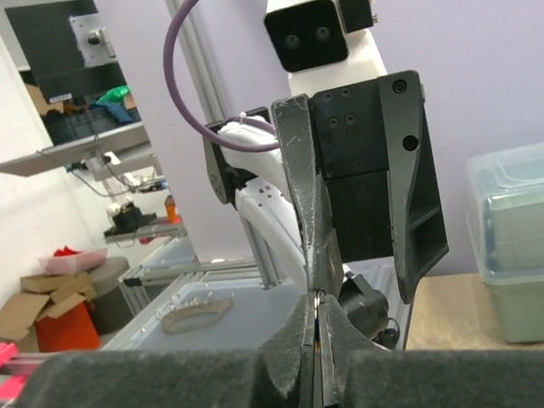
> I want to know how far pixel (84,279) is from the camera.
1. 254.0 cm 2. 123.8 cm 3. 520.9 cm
1. 254.0 cm
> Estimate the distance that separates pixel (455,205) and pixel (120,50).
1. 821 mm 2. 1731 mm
1. 821 mm
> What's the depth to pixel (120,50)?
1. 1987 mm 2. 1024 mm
2. 1024 mm
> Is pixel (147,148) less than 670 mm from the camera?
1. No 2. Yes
1. No
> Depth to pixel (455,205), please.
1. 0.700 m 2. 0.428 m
1. 0.700 m
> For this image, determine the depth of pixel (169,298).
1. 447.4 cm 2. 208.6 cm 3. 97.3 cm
3. 97.3 cm
